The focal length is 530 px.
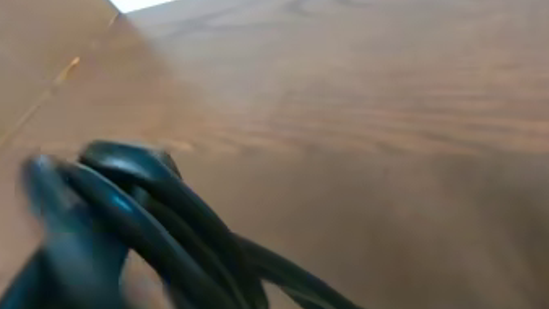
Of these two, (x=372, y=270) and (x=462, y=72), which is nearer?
(x=372, y=270)

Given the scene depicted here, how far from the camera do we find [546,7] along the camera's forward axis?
0.445 meters

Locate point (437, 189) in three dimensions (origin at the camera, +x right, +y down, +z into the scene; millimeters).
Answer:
(124, 26, 388)

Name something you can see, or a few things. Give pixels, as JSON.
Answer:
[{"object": "cables", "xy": [158, 220]}]

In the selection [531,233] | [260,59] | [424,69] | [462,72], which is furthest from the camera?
[260,59]

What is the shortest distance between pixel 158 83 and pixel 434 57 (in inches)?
17.19

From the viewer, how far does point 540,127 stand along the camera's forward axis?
0.370 meters

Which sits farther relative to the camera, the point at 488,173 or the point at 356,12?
the point at 356,12

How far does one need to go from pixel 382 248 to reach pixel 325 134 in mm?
153

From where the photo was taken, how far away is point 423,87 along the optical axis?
1.543 feet

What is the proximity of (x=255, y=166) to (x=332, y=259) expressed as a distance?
159 mm

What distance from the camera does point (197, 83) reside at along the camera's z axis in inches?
28.39

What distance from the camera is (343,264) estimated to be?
39.5 cm

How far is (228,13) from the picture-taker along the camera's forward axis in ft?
2.678

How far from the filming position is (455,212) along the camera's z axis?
14.45 inches

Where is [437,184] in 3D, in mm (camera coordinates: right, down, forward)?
(126, 23, 392)

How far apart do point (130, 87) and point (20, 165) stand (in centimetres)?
21.4

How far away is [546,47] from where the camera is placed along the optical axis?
0.415 metres
